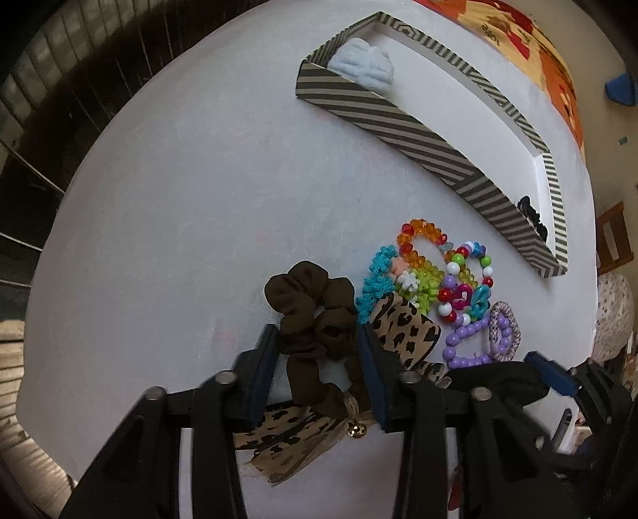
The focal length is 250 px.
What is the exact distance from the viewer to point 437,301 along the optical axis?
0.153 meters

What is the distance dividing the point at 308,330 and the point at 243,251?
5.6 cm

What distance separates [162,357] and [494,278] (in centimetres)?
25.1

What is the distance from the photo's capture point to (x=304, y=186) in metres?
0.145

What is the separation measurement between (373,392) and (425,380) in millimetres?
21

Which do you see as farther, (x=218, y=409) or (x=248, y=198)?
(x=248, y=198)

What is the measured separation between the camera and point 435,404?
6.2cm

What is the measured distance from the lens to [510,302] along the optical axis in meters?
0.178

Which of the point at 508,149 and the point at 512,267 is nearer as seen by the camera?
the point at 512,267

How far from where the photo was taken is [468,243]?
0.160m

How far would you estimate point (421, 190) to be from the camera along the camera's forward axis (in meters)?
0.167

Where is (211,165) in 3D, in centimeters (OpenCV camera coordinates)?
(-6.7, -6.4, 13.2)

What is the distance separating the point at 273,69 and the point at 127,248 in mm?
180

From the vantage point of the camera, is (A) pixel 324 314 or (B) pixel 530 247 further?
(B) pixel 530 247

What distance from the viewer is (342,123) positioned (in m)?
0.160

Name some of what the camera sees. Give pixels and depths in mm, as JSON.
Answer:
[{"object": "brown scrunchie", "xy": [311, 315], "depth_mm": 110}, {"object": "leopard-print bow", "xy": [403, 331], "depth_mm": 120}]

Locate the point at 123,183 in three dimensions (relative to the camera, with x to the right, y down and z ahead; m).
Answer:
(-0.129, -0.055, 0.115)

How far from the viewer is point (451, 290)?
0.466 feet
